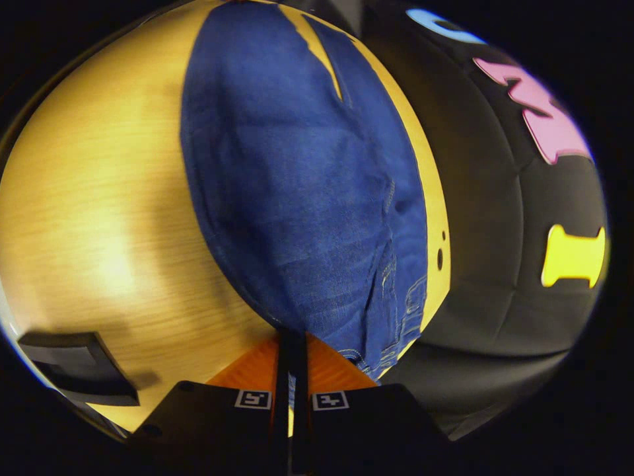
1. How far back from the lens is the point at x=463, y=304 in centimeters?
49.7 centimetres.
2. What is the depth value of the point at x=247, y=296 in centimeters?
11.7 centimetres.
3. How far into the scene is the point at x=419, y=258, counting from the camera in centimeters?
29.4 centimetres.
